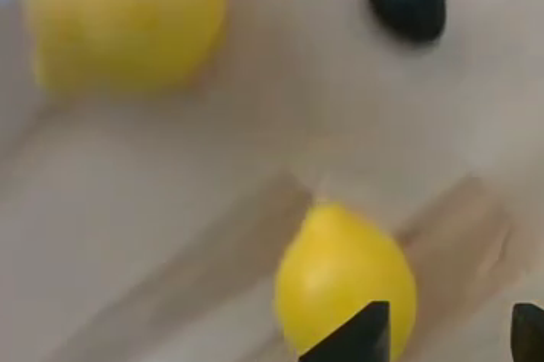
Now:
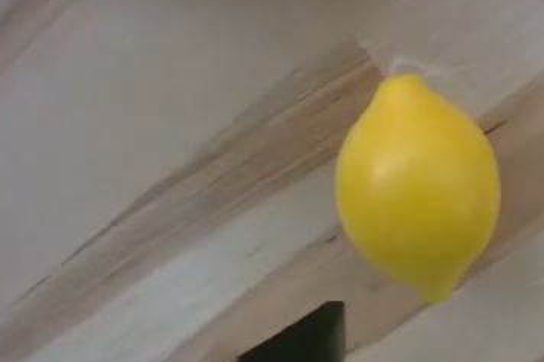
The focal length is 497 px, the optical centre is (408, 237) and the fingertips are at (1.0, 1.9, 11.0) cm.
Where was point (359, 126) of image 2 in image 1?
[292, 250]
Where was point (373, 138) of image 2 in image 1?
[300, 256]
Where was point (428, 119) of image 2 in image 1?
[344, 241]
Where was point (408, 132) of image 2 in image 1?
[328, 252]
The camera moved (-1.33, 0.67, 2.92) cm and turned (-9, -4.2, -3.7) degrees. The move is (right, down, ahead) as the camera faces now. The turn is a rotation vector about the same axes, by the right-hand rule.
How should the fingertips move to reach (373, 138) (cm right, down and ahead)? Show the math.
Match in image 1: (300, 256)
Lens distortion: small
With the camera's turn undone = (300, 256) rotated by (9, 4.2, 3.7) degrees = (339, 172)
Shift in x = 339 − 373 = -34 px
Pixels from centre = 339 − 408 = -69 px
Depth = (focal length × move right − pixels from centre × move ahead) / shift = (497 × (-1.33) − (-69) × 2.92) / (-34) = (-661.01 − (-201.48)) / (-34) = -459.53 / (-34) = 13.5 cm
Right of the camera = (x − centre x) × depth / focal length = (373 − 408) × 13.5 / 497 = -1.0 cm
Down from the camera = (y − centre y) × depth / focal length = (138 − 237) × 13.5 / 497 = -2.7 cm
From the fingertips = (right, down, depth) − fingertips = (-1.0, -2.7, 13.5) − (1.0, 1.9, 11.0) = (-2.0, -4.6, 2.5) cm
Between the fingers? no
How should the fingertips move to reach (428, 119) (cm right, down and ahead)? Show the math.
Match in image 1: (344, 241)
Lens distortion: small
With the camera's turn undone = (344, 241) rotated by (9, 4.2, 3.7) degrees = (383, 160)
Shift in x = 383 − 428 = -45 px
Pixels from centre = 383 − 408 = -25 px
Depth = (focal length × move right − pixels from centre × move ahead) / shift = (497 × (-1.33) − (-25) × 2.92) / (-45) = (-661.01 − (-73)) / (-45) = -588.01 / (-45) = 13.1 cm
Right of the camera = (x − centre x) × depth / focal length = (428 − 408) × 13.1 / 497 = 0.5 cm
Down from the camera = (y − centre y) × depth / focal length = (119 − 237) × 13.1 / 497 = -3.1 cm
From the fingertips = (right, down, depth) − fingertips = (0.5, -3.1, 13.1) − (1.0, 1.9, 11.0) = (-0.5, -5.0, 2.1) cm
Between the fingers? no
